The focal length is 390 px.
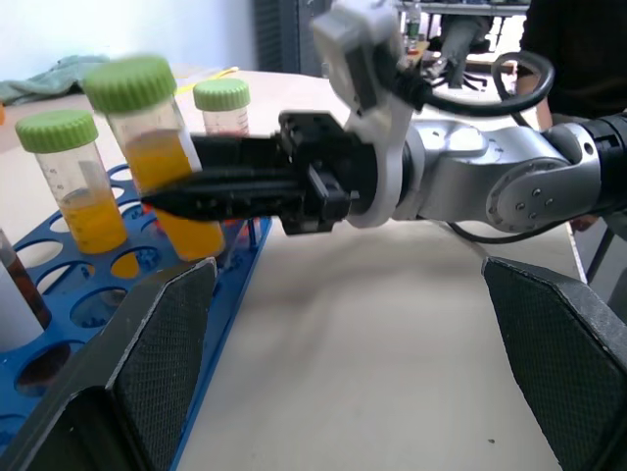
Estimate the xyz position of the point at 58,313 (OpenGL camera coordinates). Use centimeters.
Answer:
(-12.3, -3.6, -18.1)

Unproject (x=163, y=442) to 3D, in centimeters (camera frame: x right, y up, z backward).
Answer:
(-2.7, -3.6, -6.7)

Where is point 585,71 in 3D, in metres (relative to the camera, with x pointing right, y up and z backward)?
(0.633, 0.392, -0.884)

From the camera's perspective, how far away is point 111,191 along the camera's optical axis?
216 millimetres

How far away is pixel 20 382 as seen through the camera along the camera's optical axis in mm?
163

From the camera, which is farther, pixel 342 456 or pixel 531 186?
pixel 531 186

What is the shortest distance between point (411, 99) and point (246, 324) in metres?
0.154

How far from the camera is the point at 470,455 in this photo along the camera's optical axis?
0.167 meters

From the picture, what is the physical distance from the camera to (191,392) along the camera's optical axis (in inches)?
3.21

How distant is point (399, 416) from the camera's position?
0.598ft

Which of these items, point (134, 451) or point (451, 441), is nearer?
point (134, 451)

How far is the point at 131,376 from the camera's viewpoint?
5.9cm

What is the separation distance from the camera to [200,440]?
0.568 feet

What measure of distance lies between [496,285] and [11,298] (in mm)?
181

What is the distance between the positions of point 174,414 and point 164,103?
5.10 inches

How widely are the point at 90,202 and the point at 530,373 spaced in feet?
0.696

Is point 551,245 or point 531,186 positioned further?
point 551,245

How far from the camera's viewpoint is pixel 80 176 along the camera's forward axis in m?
0.194

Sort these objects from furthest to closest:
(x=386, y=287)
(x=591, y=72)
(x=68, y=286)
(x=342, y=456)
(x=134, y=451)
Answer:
(x=591, y=72) → (x=386, y=287) → (x=68, y=286) → (x=342, y=456) → (x=134, y=451)

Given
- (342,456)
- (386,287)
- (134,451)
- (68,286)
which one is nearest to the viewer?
(134,451)

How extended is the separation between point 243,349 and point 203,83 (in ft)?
0.548

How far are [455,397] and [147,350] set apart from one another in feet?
0.558

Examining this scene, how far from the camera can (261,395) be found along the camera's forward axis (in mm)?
192
